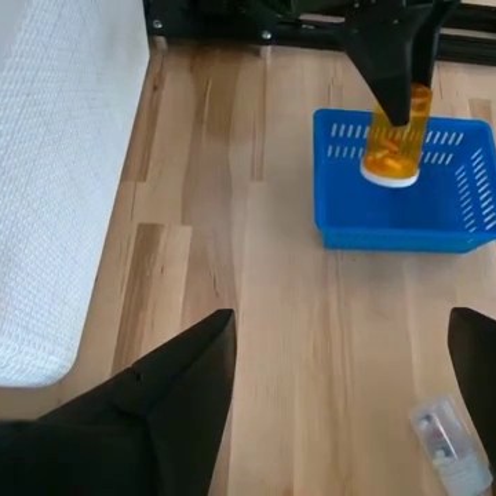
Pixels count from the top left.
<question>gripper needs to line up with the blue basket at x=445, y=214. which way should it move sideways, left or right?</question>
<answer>right</answer>
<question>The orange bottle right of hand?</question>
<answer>yep</answer>
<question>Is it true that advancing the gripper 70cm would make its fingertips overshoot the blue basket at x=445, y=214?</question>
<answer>yep</answer>
